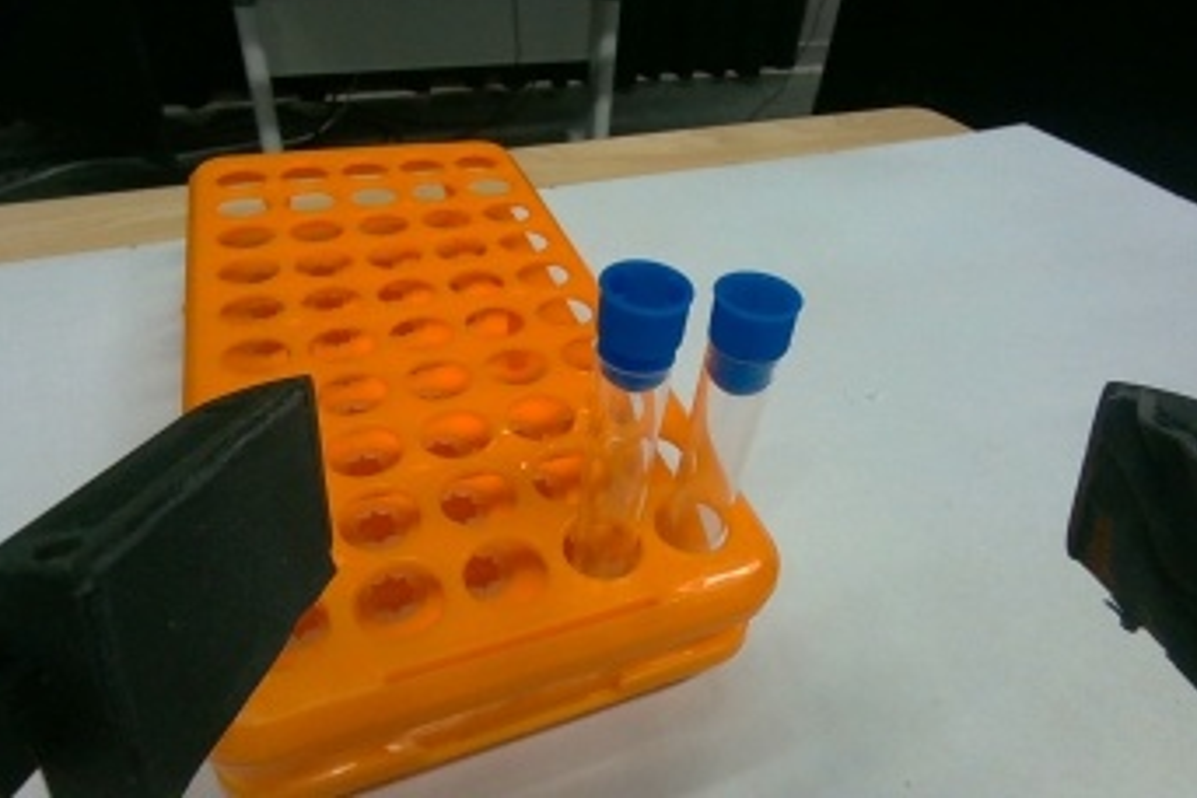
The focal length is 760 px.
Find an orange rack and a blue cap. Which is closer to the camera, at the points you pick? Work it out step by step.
Orange rack: at (393, 281), depth: about 24.3 cm
Blue cap: at (645, 288), depth: about 13.1 cm
Compare the depths: 13.1 < 24.3
Answer: blue cap
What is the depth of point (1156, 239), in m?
0.449
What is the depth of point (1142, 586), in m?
0.074
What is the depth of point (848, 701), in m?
0.200
